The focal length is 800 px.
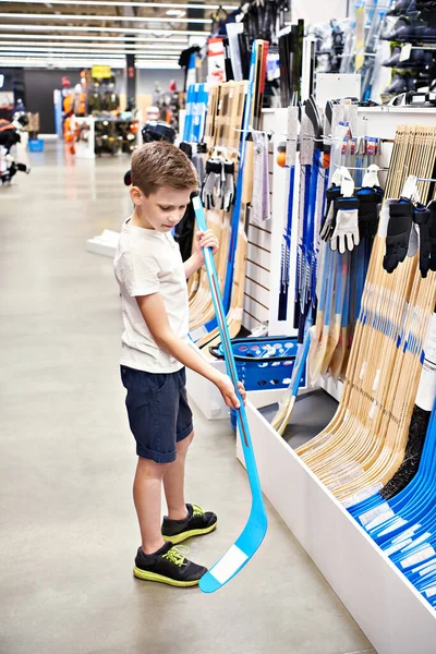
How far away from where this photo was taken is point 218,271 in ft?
16.2

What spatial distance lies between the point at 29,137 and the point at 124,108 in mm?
6058

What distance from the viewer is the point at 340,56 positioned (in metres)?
6.41

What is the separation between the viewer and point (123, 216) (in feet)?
37.1

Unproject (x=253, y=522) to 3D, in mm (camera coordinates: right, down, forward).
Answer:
(102, 565, 2303)

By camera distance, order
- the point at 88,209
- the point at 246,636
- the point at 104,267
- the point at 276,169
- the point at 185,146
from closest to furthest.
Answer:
1. the point at 246,636
2. the point at 276,169
3. the point at 185,146
4. the point at 104,267
5. the point at 88,209

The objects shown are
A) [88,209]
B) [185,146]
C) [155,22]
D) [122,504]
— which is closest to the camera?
[122,504]

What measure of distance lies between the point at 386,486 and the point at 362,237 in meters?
0.96

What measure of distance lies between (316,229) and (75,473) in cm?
143

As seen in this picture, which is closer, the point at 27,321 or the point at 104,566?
the point at 104,566

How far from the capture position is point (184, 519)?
2.73 metres

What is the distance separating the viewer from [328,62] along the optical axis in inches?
255

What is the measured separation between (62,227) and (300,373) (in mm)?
7391

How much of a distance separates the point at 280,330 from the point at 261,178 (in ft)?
2.73

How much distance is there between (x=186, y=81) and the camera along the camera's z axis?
6836 mm

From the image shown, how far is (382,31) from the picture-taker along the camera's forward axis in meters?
6.18

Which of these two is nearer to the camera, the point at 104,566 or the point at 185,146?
the point at 104,566

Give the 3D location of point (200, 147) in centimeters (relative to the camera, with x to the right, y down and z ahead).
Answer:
(-12, -119, 527)

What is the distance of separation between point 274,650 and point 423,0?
402cm

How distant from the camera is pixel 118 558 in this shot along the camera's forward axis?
2621 millimetres

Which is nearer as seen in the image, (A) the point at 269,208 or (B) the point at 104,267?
(A) the point at 269,208

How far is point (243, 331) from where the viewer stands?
5086mm

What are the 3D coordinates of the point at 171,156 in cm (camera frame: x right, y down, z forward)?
(-12, -45, 212)
